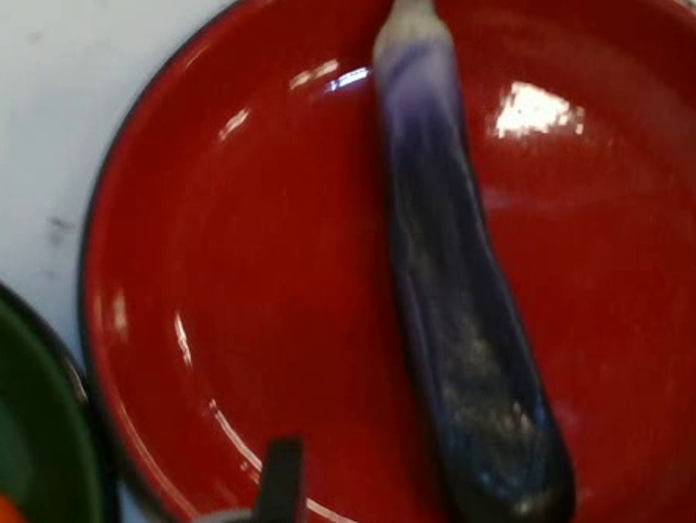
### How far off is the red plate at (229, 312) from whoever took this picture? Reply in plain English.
The range from the camera to the red plate at (229, 312) is 13.0 inches.

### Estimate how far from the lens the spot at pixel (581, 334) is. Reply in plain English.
The distance between the lens and the spot at pixel (581, 334) is 12.6 inches.

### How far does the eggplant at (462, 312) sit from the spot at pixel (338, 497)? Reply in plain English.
distance from the spot at pixel (338, 497) to the eggplant at (462, 312) is roughly 2.9 inches

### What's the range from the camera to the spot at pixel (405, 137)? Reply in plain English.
Seen from the camera, the spot at pixel (405, 137) lies at a depth of 12.4 inches.

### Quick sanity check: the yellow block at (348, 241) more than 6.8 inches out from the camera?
This photo doesn't show any yellow block.

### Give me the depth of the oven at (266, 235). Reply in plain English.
The camera can't see the oven from here.

